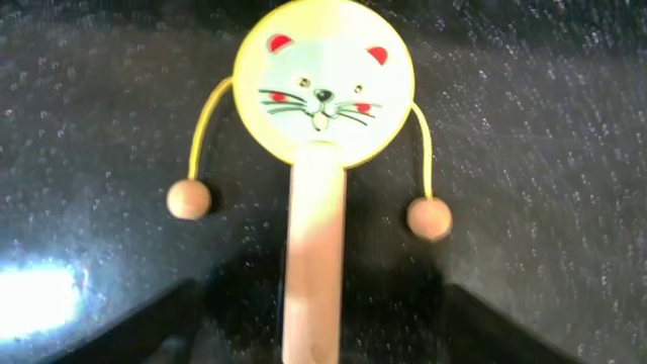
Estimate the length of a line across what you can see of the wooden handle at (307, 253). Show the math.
Physical span ≈ 1.5 cm
Opposite edges: (288, 253), (342, 255)
Span in pixels = sqrt((342 - 288)^2 + (255 - 253)^2) = 54 px
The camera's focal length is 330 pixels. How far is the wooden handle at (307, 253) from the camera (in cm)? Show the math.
Distance from the camera = focal length * physical span / span in pixels = 330 * 1.5 / 54 = 9.2 cm
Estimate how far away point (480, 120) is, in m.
0.100
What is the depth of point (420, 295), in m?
0.099
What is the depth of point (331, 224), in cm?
8.9
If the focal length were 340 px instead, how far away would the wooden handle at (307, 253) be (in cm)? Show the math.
Distance from the camera = focal length * physical span / span in pixels = 340 * 1.5 / 54 = 9.4 cm
